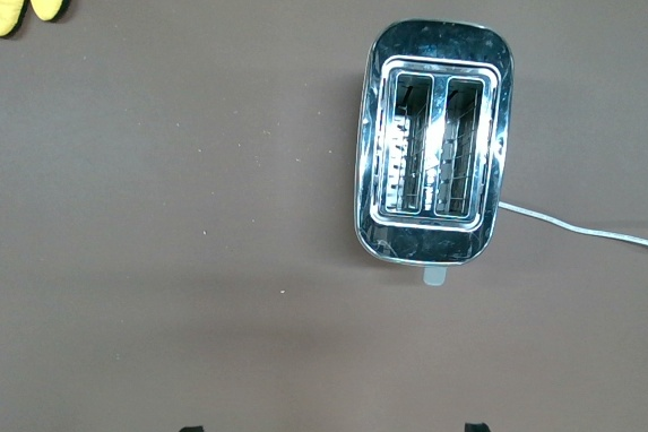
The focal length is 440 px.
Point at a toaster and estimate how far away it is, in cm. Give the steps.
Location: (435, 141)
Endpoints: (357, 136), (505, 150)
Size in pixels = √((505 - 357)² + (150 - 136)²) = 149 px
Physical size ≈ 15.4 cm
Depth = focal length × physical size / size in pixels = 440 × 15.4 / 149 = 45.5 cm
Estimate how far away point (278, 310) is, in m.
0.67
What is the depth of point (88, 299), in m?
0.66
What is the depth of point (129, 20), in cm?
59.6
